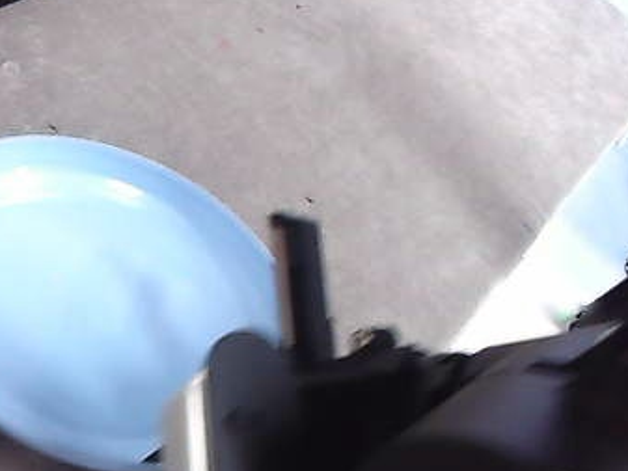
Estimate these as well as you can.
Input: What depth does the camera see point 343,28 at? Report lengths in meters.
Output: 0.678 m.
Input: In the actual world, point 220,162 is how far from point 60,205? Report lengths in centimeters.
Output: 12.2 cm.
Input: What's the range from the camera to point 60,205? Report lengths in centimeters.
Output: 44.2 cm.
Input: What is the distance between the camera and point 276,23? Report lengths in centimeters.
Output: 64.1 cm.
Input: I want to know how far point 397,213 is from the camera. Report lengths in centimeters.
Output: 58.5 cm.
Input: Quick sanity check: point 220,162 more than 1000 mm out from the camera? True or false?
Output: False.
